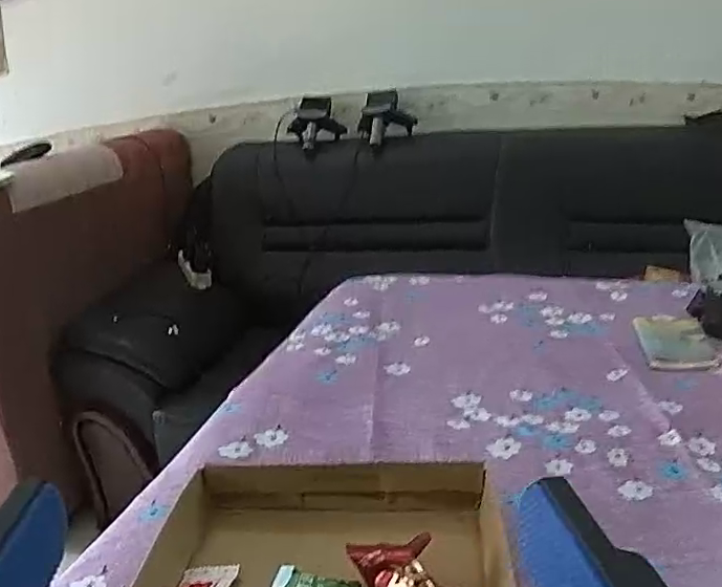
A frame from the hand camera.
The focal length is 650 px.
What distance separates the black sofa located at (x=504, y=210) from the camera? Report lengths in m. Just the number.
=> 1.56
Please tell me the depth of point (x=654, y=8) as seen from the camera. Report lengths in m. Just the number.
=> 1.53
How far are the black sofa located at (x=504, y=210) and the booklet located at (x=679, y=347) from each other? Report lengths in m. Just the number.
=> 0.98
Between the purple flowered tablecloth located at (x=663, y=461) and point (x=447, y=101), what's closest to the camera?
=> purple flowered tablecloth located at (x=663, y=461)
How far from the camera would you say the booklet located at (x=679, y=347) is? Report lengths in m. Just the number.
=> 0.61
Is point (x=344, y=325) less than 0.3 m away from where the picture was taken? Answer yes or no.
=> No.
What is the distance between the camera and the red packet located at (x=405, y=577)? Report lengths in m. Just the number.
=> 0.32
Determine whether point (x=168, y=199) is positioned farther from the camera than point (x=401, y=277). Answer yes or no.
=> Yes.
